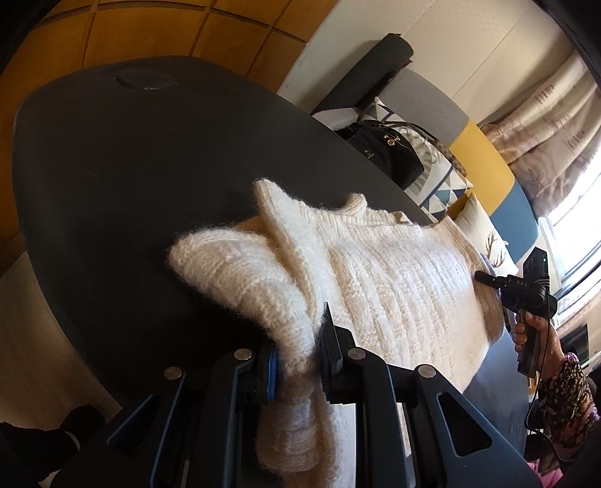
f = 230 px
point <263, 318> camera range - 92mm
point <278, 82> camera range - 1133mm
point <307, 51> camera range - 1013mm
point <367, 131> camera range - 729mm
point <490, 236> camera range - 745mm
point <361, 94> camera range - 827mm
